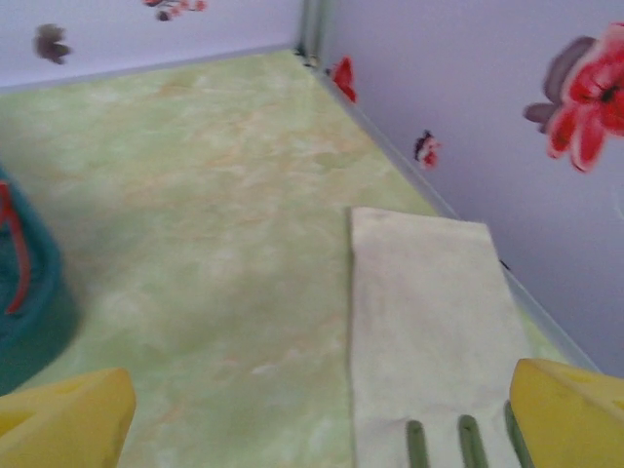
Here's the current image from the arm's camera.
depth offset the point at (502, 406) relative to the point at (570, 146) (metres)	-0.05
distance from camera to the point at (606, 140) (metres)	0.28
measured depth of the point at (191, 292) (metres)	0.28
